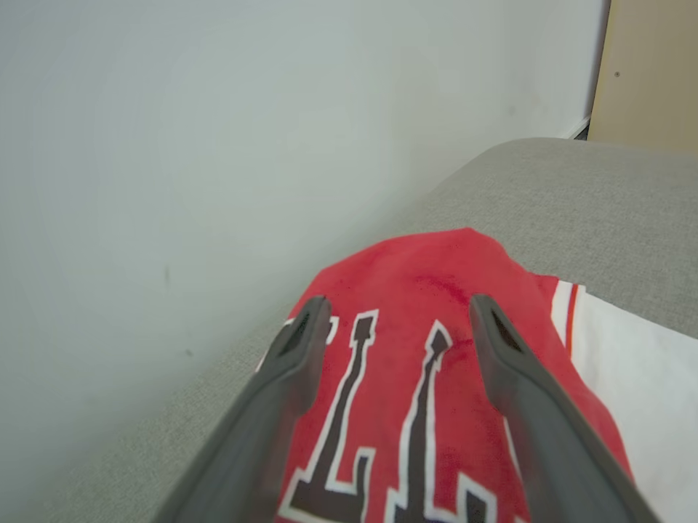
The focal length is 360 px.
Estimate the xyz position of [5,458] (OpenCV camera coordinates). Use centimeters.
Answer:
(-31.4, 18.0, 33.1)

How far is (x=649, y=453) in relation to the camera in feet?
0.429

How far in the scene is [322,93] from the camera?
1.374 ft

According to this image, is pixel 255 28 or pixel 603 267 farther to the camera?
pixel 255 28

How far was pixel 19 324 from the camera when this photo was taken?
0.311 metres

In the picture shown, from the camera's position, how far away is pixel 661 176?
0.304 m

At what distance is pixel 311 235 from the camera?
0.472 meters

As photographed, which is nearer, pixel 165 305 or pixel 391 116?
pixel 165 305

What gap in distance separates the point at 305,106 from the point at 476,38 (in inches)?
13.20

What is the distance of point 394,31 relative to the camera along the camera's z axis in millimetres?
452

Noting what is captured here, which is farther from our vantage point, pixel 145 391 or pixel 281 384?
pixel 145 391

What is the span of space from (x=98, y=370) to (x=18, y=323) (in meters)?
0.080

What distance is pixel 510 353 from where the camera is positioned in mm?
76

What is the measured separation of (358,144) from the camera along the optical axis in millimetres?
472

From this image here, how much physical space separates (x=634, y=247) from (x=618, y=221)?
37mm

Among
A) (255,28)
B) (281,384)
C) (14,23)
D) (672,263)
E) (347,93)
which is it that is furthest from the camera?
(347,93)

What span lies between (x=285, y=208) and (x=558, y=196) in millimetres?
296

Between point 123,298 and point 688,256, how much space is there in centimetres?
47.1

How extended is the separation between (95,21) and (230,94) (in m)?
0.110

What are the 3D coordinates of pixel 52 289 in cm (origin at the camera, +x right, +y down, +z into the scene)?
(-25.0, 2.4, 32.0)

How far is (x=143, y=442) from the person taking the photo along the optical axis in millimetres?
219

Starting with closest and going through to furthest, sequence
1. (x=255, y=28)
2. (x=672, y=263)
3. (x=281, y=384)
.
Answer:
(x=281, y=384) → (x=672, y=263) → (x=255, y=28)

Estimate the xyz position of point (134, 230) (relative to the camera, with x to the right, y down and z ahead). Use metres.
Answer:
(-0.195, -0.028, 0.345)
